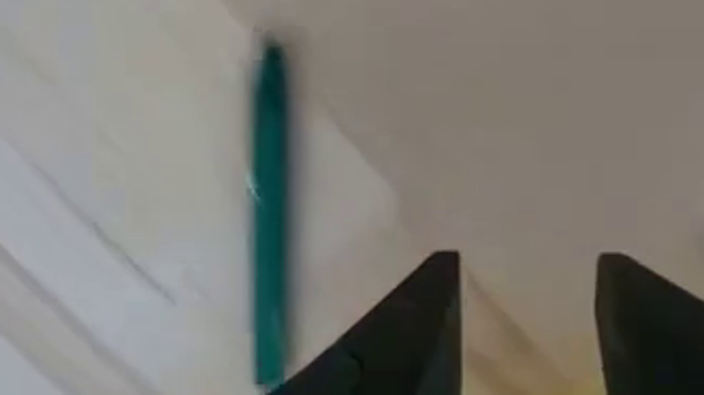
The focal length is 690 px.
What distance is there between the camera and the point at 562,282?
0.490 ft

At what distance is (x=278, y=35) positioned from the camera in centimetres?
14.7

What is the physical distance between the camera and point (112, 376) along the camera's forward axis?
0.669ft

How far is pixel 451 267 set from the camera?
102mm

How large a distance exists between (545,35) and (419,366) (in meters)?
0.08

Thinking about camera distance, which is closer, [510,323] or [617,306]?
[617,306]

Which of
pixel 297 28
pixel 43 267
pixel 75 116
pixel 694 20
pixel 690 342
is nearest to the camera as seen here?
pixel 690 342

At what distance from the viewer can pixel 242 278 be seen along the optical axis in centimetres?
17.6

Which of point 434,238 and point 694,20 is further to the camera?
point 434,238

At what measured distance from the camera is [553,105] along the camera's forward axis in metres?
0.13

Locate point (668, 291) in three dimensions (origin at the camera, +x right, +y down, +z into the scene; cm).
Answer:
(4.2, 1.2, 8.6)

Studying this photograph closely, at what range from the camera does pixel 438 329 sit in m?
0.08

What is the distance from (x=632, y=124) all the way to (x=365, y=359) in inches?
3.37

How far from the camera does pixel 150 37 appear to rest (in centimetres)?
15.7

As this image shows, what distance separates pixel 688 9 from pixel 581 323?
0.237 ft

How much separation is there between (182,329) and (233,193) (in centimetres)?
4.4

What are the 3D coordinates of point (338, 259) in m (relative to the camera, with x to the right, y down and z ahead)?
(-0.003, 0.014, 0.165)

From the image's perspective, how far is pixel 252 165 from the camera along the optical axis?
16.0 cm

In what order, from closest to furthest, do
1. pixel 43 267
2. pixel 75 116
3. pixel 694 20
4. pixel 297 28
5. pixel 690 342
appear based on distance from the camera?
pixel 690 342, pixel 694 20, pixel 297 28, pixel 75 116, pixel 43 267

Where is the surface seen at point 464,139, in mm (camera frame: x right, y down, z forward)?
(24, -12, 144)

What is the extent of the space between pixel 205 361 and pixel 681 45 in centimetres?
14.0

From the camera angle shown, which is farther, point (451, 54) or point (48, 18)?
point (48, 18)
